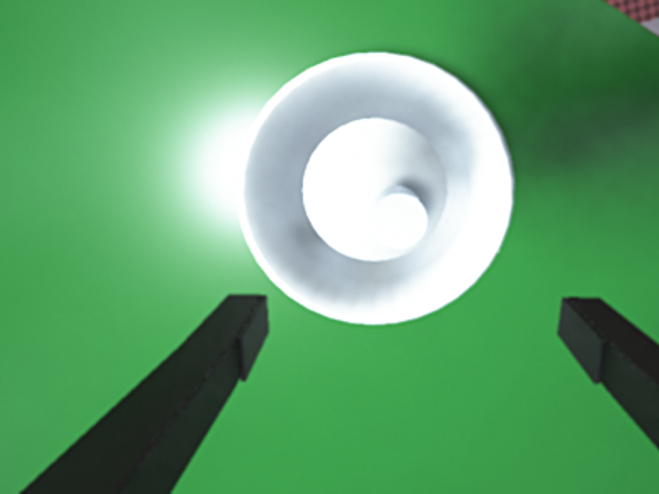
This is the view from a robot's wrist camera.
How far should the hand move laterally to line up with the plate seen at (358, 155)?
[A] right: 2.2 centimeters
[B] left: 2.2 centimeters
[B]
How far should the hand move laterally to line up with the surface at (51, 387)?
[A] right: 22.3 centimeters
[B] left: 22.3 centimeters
[B]
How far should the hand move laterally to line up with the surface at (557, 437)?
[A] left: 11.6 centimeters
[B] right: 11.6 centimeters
[B]
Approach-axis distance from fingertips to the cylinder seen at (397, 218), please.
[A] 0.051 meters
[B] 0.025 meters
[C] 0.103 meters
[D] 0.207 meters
[C]
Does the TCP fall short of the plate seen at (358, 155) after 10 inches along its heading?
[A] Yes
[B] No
[B]
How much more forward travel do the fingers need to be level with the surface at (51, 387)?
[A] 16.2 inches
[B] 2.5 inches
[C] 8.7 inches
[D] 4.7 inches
[D]
